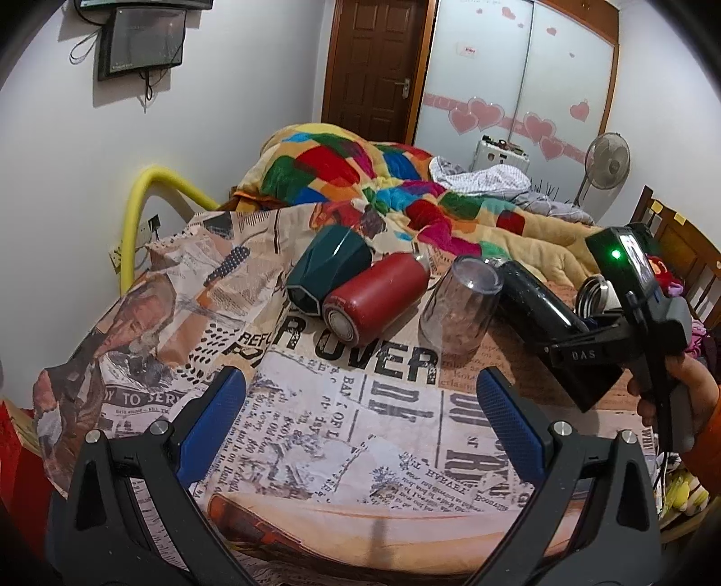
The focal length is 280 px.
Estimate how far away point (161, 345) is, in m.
0.299
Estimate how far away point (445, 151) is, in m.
1.864
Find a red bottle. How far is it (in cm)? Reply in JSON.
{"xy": [374, 298], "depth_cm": 25.5}
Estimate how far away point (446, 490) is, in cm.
17.2
